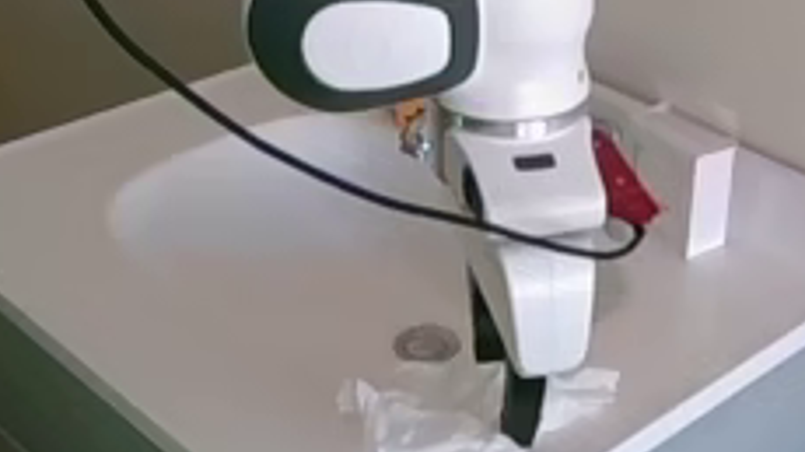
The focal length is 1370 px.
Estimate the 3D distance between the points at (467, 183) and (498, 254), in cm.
4.2
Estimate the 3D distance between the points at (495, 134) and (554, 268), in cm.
7.6
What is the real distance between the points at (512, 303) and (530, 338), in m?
0.023
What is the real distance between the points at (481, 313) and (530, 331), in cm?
15.4
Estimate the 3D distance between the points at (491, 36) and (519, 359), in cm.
16.5
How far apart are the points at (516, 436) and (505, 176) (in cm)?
18.8
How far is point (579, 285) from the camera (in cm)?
70.5
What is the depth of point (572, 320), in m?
0.712
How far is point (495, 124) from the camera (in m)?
0.702
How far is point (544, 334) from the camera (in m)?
0.712
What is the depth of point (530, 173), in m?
0.696
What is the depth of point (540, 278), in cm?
69.7
